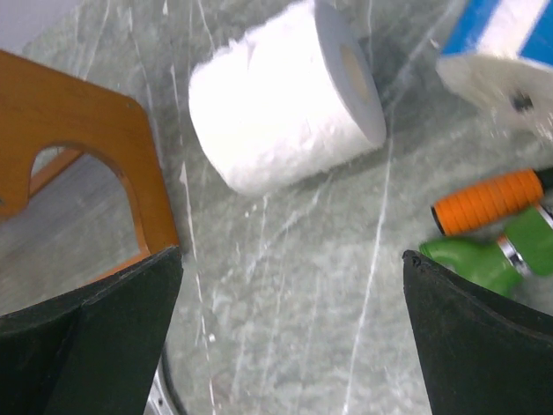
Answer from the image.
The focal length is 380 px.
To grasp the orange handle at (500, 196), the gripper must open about 2.6 cm.
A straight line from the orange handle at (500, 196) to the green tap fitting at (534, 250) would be 3.8 cm long.
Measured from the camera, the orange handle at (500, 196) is 23.1 cm away.
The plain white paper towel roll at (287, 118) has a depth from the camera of 22.8 cm.
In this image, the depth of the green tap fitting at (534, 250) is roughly 21.0 cm.
